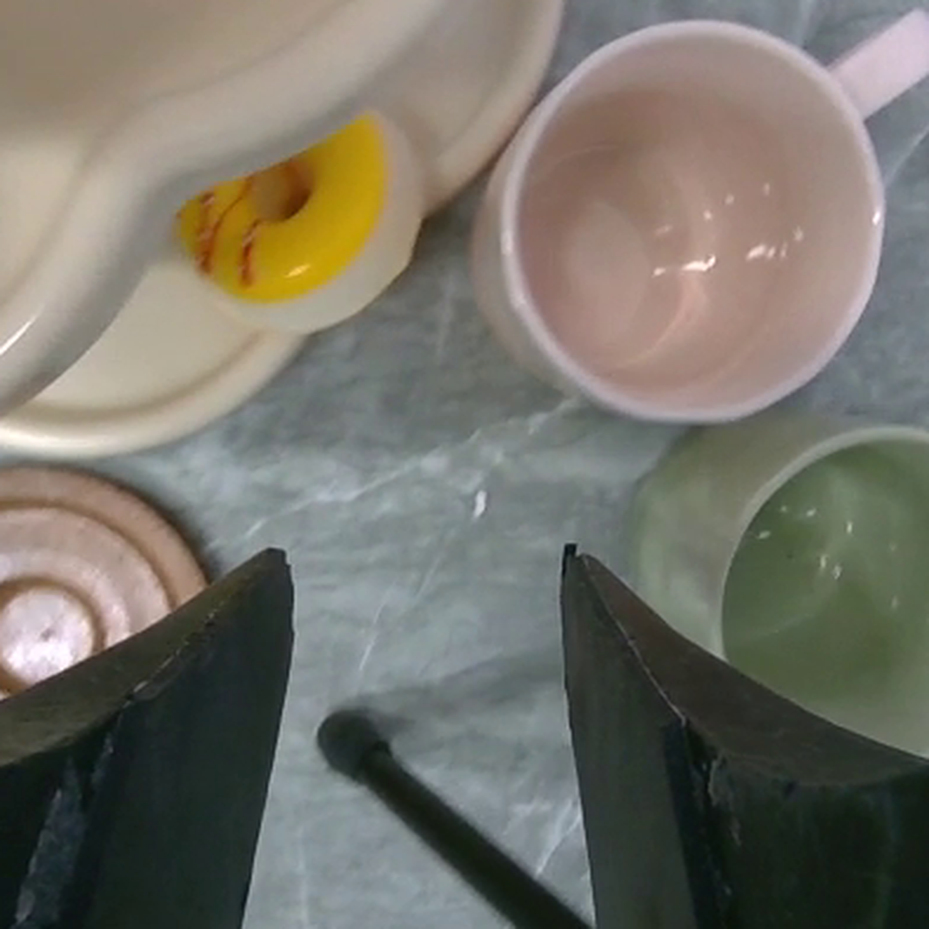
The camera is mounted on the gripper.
1. If I drag the pink mug seen at x=687, y=217 straight toward the light green mug seen at x=876, y=582, which way does it move in the image, right or left?
a) left
b) right
b
2. If this image were rotated 180 degrees, which side of the gripper would the light green mug seen at x=876, y=582 be on, left or right?
a) left
b) right
a
3. Moving your eyes downward from the top of the picture, which do you hit first: the light green mug seen at x=876, y=582 or the pink mug seen at x=687, y=217?
a) the light green mug
b) the pink mug
b
